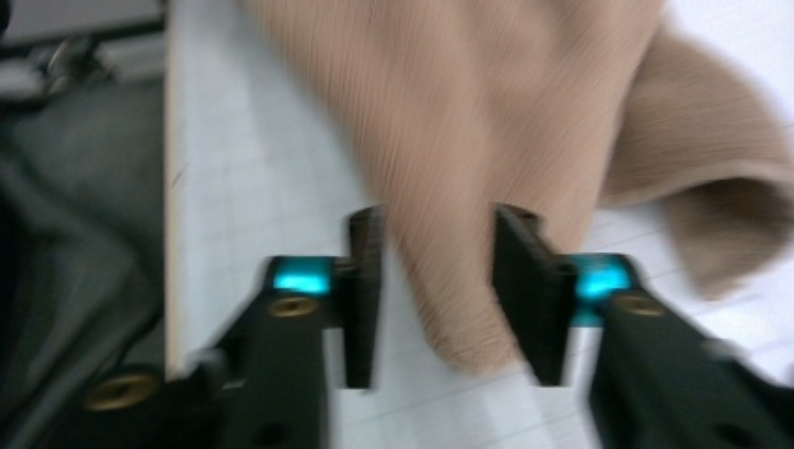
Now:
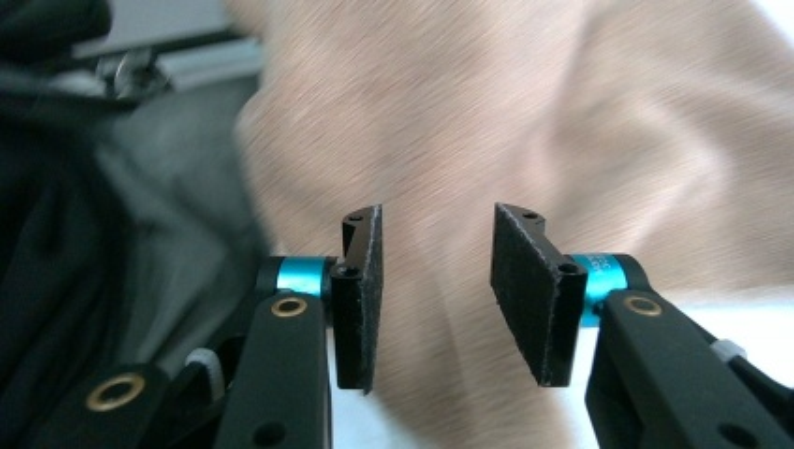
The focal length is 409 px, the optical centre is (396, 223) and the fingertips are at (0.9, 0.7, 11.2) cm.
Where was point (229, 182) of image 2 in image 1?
[142, 187]
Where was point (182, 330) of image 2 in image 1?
[83, 343]
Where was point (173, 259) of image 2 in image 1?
[75, 269]
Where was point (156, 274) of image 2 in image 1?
[55, 285]
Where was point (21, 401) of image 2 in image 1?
out of view
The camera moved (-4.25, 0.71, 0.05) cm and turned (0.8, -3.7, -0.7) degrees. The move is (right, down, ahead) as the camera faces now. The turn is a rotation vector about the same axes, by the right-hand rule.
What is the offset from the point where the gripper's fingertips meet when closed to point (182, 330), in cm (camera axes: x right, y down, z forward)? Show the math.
Same point in image 1: (83, 343)
Lens distortion: small
Corrected for the turn = (83, 343) rotated by (-0.8, 3.7, 0.7) degrees = (120, 340)
Shift in x = 120 - 182 = -62 px
Pixels from centre = 120 - 396 = -276 px
Depth = (focal length * move right - pixels from centre * move ahead) / shift = (409 * (-4.25) - (-276) * 0.05) / (-62) = (-1738.25 - (-13.8)) / (-62) = -1724.45 / (-62) = 27.8 cm
Right of the camera = (x - centre x) * depth / focal length = (182 - 396) * 27.8 / 409 = -14.5 cm
Down from the camera = (y - centre y) * depth / focal length = (330 - 223) * 27.8 / 409 = 7.3 cm
From the fingertips = (right, down, depth) - fingertips = (-14.5, 7.3, 27.8) - (0.9, 0.7, 11.2) = (-15.4, 6.6, 16.6) cm
Would closing now pinch that exact spot? no
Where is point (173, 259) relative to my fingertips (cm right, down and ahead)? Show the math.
Same point in image 1: (75, 269)
Lens distortion: small
Corrected for the turn = (75, 269) rotated by (-0.8, 3.7, 0.7) degrees = (115, 269)
Shift in x = 115 - 173 = -58 px
Pixels from centre = 115 - 396 = -281 px
Depth = (focal length * move right - pixels from centre * move ahead) / shift = (409 * (-4.25) - (-281) * 0.05) / (-58) = (-1738.25 - (-14.05)) / (-58) = -1724.2 / (-58) = 29.7 cm
Right of the camera: about -16.3 cm
Down from the camera: about 2.6 cm
From the fingertips = (right, down, depth) - fingertips = (-16.3, 2.6, 29.7) - (0.9, 0.7, 11.2) = (-17.2, 1.9, 18.5) cm
Would closing now pinch that exact spot? no
